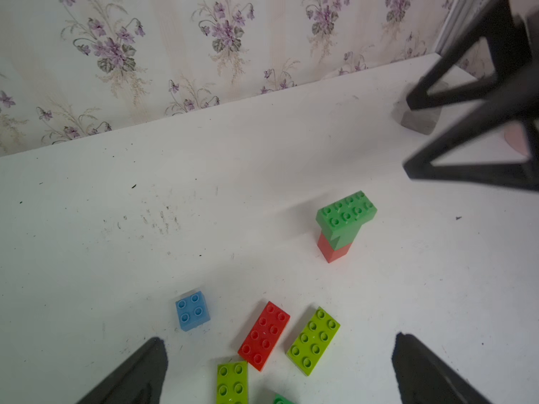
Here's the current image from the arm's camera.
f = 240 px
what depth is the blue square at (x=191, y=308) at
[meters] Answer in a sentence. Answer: In this image, the depth of the blue square at (x=191, y=308) is roughly 0.291 meters.
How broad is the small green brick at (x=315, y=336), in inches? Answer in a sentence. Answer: To grasp the small green brick at (x=315, y=336), the gripper must open about 1.3 inches.
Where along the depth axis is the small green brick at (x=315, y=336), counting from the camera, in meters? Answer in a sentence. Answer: The camera is separated from the small green brick at (x=315, y=336) by 0.278 meters.
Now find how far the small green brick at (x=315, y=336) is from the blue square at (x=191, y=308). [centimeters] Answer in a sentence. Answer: From the blue square at (x=191, y=308) to the small green brick at (x=315, y=336) it is 15.1 centimeters.
